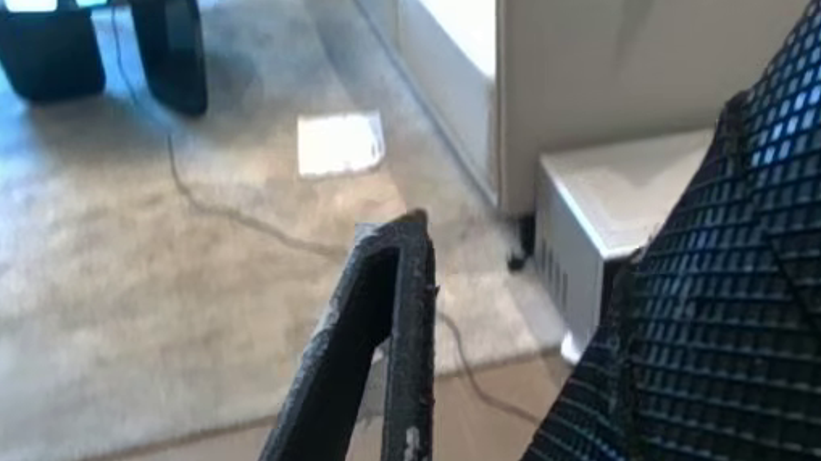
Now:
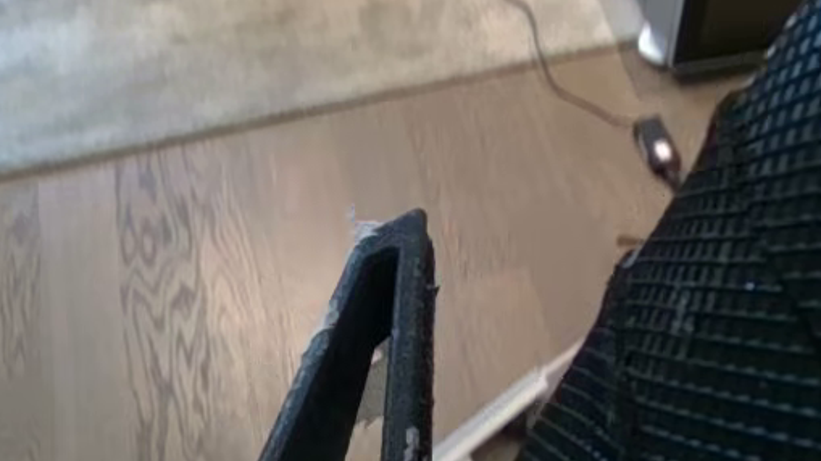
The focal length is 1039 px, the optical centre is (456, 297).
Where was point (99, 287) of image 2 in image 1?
out of view
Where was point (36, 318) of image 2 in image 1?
out of view
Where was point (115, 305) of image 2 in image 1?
out of view
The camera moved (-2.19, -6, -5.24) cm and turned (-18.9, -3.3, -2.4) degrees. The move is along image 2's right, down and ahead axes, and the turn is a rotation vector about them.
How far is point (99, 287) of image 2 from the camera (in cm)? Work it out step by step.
In image 1: out of view, so can't triangulate
Depth by eye ≈ 174.5 cm
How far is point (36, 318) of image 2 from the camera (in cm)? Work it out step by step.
In image 1: out of view, so can't triangulate
Depth by eye ≈ 171.8 cm
